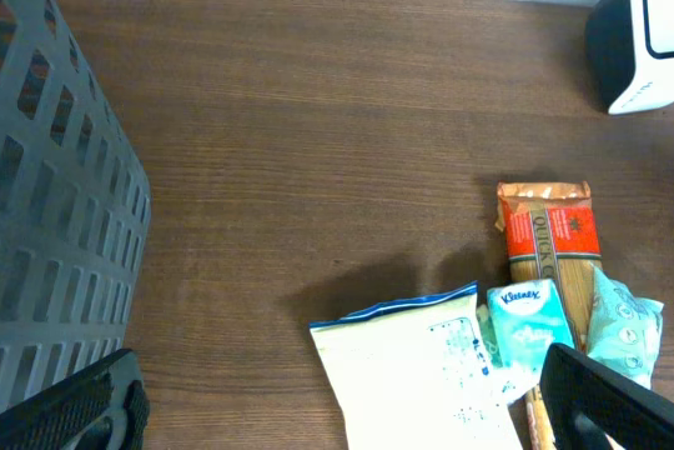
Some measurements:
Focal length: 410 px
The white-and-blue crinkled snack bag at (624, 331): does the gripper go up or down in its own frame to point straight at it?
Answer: Down
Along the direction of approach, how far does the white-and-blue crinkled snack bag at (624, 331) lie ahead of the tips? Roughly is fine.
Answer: 7 inches
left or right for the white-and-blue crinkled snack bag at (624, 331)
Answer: Right
